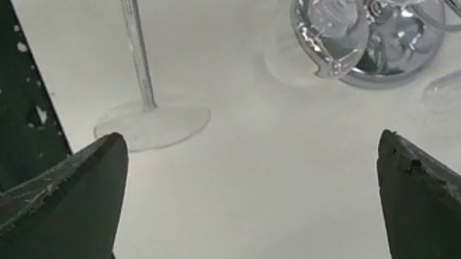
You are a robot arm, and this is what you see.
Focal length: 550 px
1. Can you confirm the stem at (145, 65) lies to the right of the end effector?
No.
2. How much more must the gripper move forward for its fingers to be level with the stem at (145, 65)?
About 244 mm.
